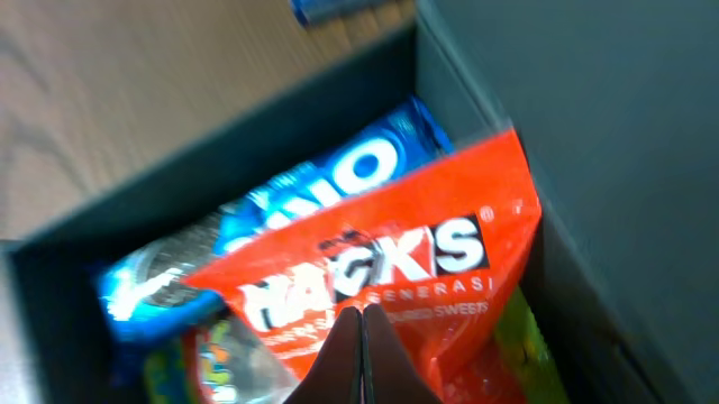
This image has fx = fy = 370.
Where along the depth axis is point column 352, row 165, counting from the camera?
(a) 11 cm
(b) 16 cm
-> b
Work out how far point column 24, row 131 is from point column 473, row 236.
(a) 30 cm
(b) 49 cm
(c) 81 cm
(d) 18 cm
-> a
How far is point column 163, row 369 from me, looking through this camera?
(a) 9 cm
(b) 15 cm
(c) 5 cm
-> a
